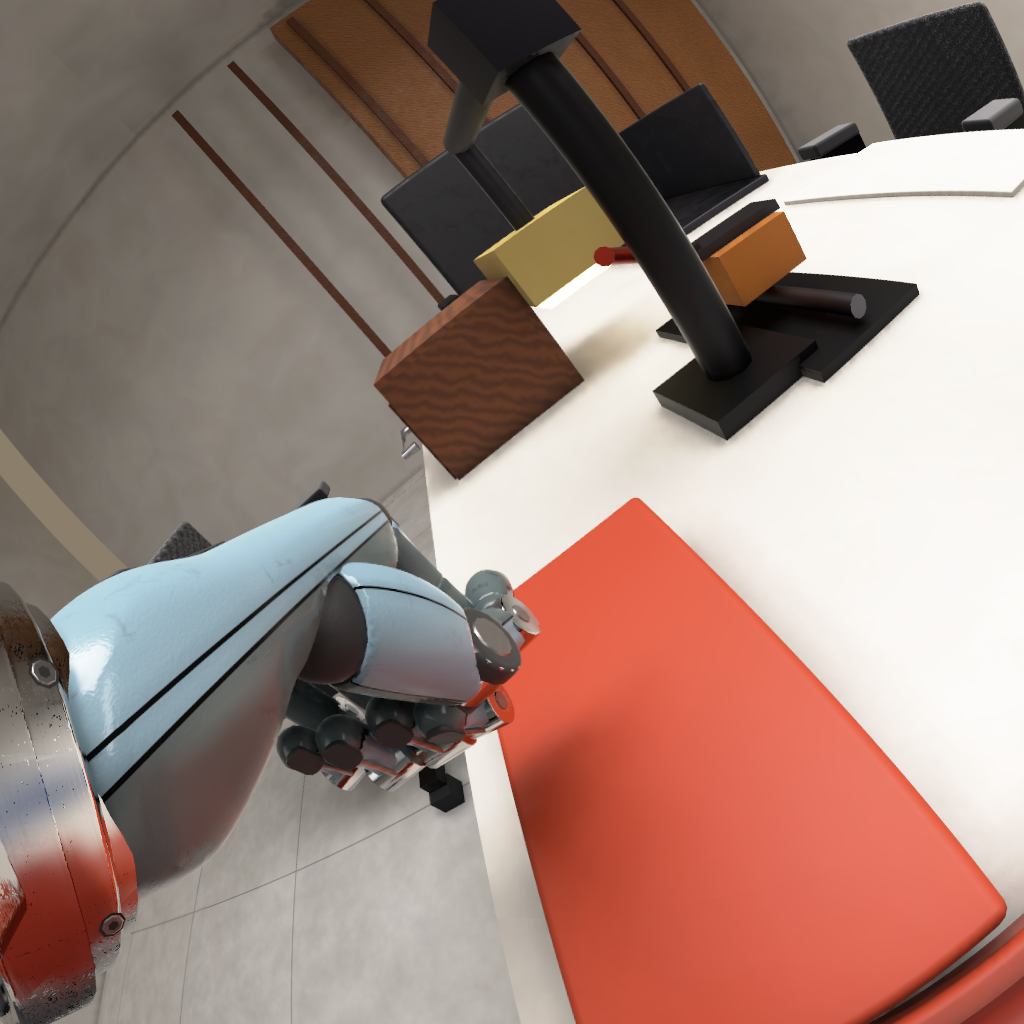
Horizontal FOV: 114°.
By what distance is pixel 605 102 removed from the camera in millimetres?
2508

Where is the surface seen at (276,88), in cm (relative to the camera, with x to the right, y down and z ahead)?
(-149.5, -268.8, 225.8)

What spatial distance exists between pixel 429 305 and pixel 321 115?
1504mm

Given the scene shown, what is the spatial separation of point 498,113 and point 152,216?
2316 millimetres

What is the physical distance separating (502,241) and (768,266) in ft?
1.069

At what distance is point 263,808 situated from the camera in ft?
5.622

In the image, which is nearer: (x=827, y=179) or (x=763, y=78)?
(x=827, y=179)

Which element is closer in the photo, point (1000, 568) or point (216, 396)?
point (1000, 568)

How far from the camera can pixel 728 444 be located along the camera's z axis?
352mm

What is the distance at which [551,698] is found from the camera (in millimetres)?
229

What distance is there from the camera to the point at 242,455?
3220 millimetres

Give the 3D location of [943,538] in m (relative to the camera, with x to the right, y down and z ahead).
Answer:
(0.207, 0.013, 0.187)

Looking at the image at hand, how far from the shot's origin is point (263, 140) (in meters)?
2.400

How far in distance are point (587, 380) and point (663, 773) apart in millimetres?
519

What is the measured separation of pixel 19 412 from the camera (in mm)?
2635

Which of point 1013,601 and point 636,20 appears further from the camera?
point 636,20

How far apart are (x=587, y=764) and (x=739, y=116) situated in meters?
4.093

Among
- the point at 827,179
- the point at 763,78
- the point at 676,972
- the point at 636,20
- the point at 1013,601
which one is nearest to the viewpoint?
the point at 676,972

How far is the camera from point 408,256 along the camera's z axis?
2.715m

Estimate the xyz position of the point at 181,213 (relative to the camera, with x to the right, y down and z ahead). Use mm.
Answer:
(-2132, -1926, 2465)

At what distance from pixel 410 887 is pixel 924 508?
1.377 meters

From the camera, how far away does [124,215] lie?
92.49 inches

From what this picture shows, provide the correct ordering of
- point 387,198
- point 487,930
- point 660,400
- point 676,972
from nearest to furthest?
point 676,972 < point 660,400 < point 487,930 < point 387,198
